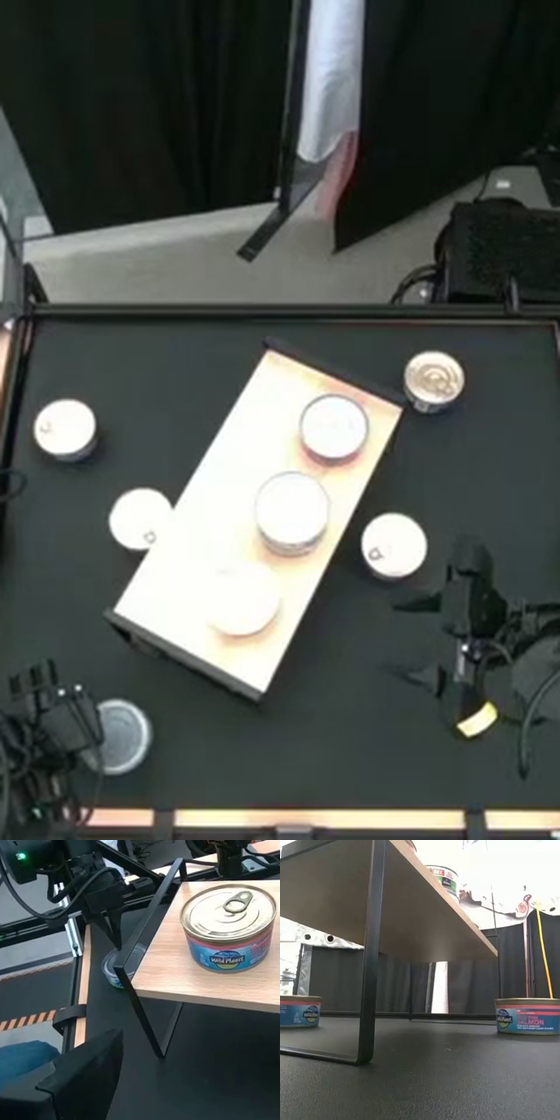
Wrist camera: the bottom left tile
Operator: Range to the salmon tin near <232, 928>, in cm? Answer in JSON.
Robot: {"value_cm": 23.0}
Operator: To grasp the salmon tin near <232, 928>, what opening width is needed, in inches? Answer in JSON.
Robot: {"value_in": 3.0}
